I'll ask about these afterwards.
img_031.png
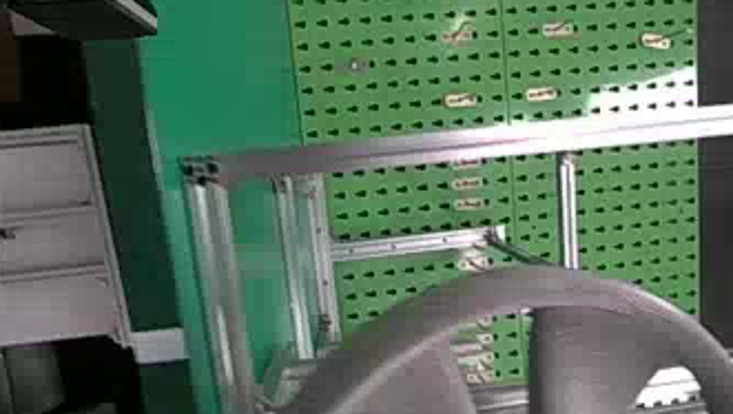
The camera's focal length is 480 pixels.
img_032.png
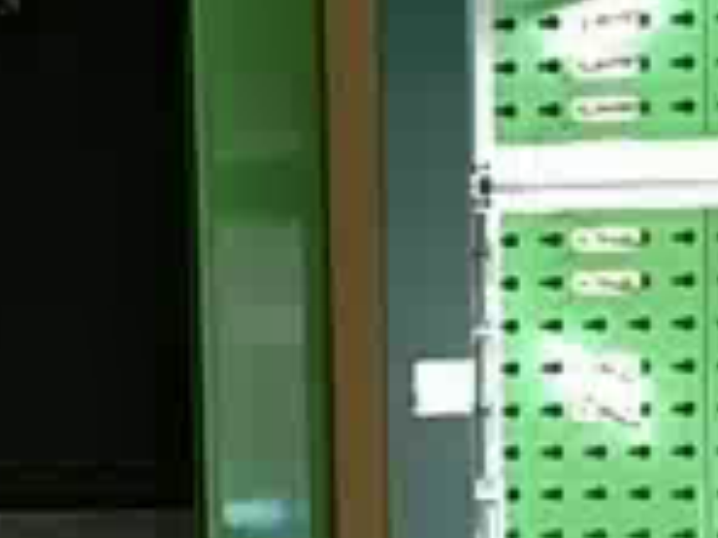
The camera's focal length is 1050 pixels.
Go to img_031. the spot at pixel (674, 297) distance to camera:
1195 mm
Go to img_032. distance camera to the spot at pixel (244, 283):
490 mm
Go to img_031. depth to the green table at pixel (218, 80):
463 mm
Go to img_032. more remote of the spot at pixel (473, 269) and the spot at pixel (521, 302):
the spot at pixel (521, 302)
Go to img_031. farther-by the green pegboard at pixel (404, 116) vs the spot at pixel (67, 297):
344 mm
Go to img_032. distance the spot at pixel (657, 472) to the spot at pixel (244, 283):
958 mm
